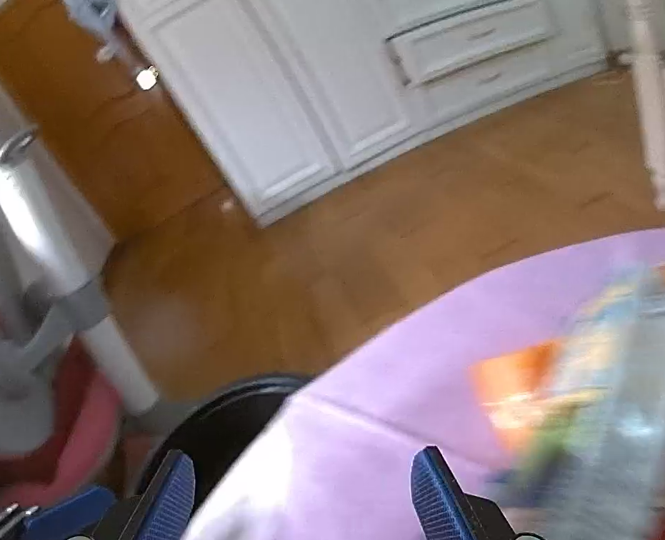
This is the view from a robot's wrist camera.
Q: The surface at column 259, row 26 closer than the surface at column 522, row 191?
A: no
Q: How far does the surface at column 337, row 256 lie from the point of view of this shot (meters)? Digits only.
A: 1.51
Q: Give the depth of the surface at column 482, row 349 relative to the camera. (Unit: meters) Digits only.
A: 0.23
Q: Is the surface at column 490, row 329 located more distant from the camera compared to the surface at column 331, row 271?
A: no
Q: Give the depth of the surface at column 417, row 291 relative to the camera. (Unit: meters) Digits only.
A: 1.19
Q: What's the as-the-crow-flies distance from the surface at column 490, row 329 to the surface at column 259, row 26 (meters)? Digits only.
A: 1.74
